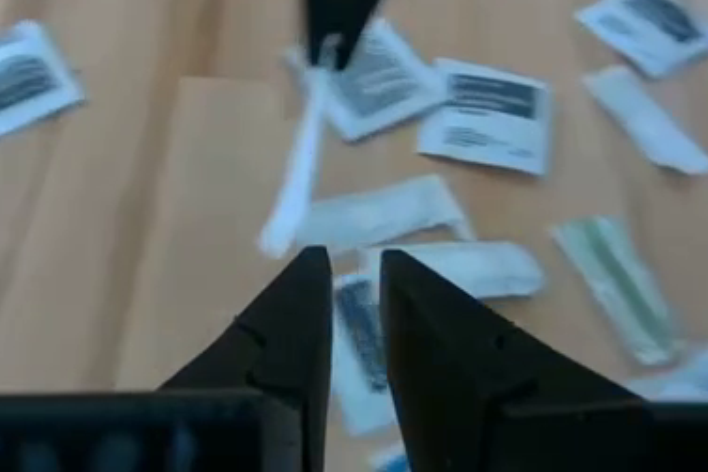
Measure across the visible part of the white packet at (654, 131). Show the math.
Actual size ≈ 5.8 cm
Edges: (599, 72), (694, 173)
Apparent size = √((694 − 599)² + (173 − 72)²) = 139 px
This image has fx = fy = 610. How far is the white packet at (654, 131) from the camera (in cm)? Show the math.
Depth = focal length × actual size ÷ apparent size = 610 × 5.8 ÷ 139 = 25.5 cm
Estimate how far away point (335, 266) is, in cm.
21.0
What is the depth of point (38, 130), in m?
0.238
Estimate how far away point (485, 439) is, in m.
0.060
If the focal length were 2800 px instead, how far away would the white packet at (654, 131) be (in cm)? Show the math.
Depth = focal length × actual size ÷ apparent size = 2800 × 5.8 ÷ 139 = 116.8 cm
